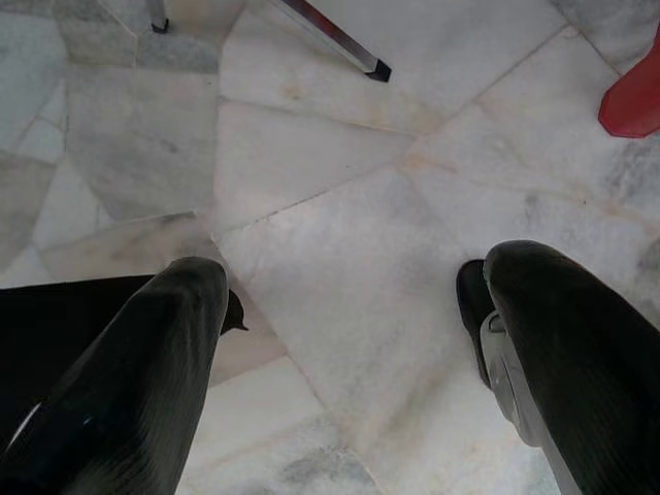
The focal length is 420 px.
Which would the camera see as farther away: pixel (348, 89) or pixel (83, 167)? pixel (83, 167)
Could you estimate how far pixel (550, 171) is from the camera? (Unit: centimeters) Leave out the unit. 60.4
what is distance of pixel (549, 23) to the camera
(Unit: centimeters) Leave out the unit. 60.6
Say the depth of pixel (372, 157). (Unit: centimeters) Leave out the unit. 65.0
What is the depth value of pixel (146, 93)? (Unit: centimeters) Leave out the unit. 73.1
Need depth of pixel (300, 415) from the camera. (Unit: centimeters) Leave out the unit. 66.3
How far would I have to move to get from pixel (549, 23) to pixel (550, 171) in a straight line? (Unit: centimeters) Leave out the unit. 21.6
